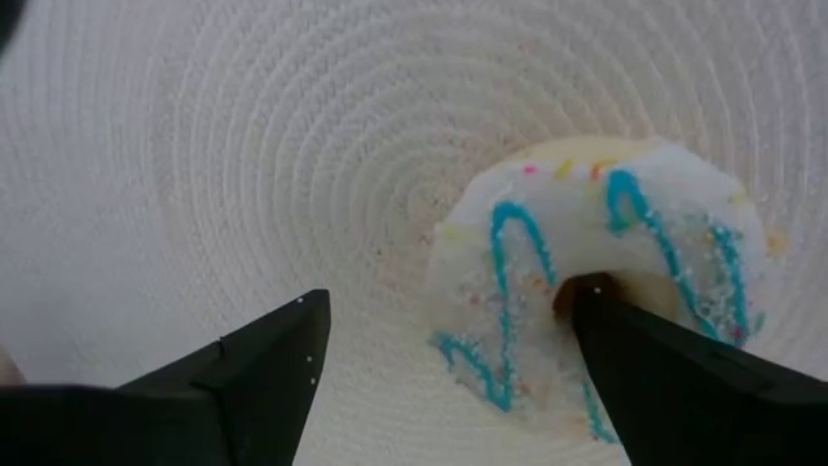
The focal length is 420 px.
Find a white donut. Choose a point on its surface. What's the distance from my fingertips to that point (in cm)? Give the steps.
Where the fingertips would meet: at (455, 311), depth ≈ 11.0 cm
White donut: at (597, 205), depth ≈ 8.8 cm
Ahead = object depth - fingertip depth = 8.8 - 11.0 = -2.2 cm
Right of the fingertips ≈ 2.8 cm
Down from the fingertips ≈ -2.6 cm
Total distance = √(ahead² + right² + down²) = √((-2.2)² + 2.8² + (-2.6)²) = 4.4 cm
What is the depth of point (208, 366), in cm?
6.5
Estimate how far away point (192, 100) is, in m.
0.121
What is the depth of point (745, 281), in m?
0.089
